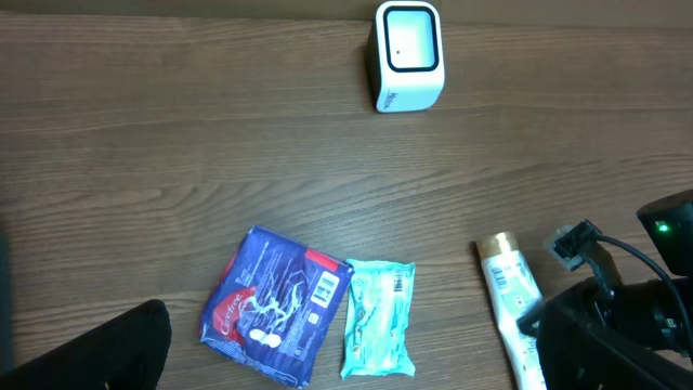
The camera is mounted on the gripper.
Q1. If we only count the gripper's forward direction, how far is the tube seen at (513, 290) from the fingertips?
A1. 252 mm

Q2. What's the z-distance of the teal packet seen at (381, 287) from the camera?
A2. 401 mm

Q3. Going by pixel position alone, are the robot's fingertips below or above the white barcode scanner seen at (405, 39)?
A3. Below

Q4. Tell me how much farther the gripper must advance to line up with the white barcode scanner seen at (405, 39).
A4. 421 mm

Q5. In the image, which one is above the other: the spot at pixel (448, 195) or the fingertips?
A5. The spot at pixel (448, 195)

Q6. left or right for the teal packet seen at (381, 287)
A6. Right

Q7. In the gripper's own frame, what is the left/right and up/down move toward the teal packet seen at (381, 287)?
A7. Right: 38 mm, down: 198 mm

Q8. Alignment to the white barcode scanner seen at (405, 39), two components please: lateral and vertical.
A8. Right: 73 mm, up: 55 mm

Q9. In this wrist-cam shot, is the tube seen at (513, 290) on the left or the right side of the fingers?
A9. Right

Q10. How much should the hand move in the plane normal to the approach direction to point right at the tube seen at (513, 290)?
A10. Right: 195 mm, down: 210 mm

